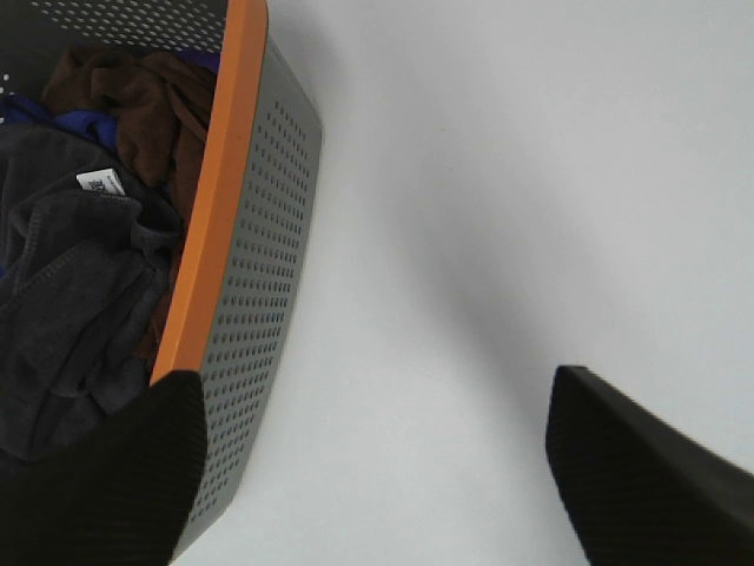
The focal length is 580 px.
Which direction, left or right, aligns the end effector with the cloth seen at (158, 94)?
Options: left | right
left
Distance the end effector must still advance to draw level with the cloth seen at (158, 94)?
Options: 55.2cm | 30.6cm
30.6cm
